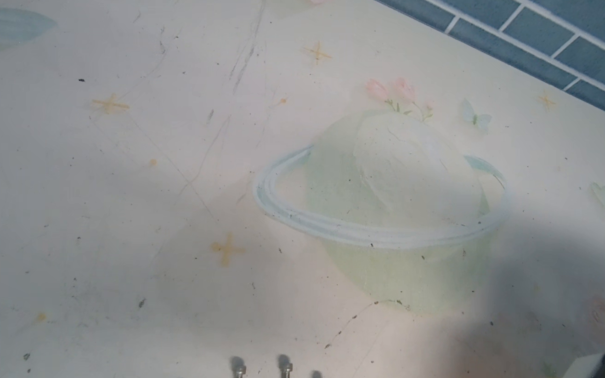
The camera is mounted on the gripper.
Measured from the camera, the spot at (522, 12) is 16.2 inches away.
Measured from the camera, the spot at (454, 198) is 11.9 inches away.
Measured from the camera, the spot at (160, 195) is 8.9 inches away.
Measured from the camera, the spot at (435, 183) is 12.0 inches away.
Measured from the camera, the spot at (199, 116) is 10.4 inches away.
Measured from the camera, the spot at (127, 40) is 10.9 inches away.
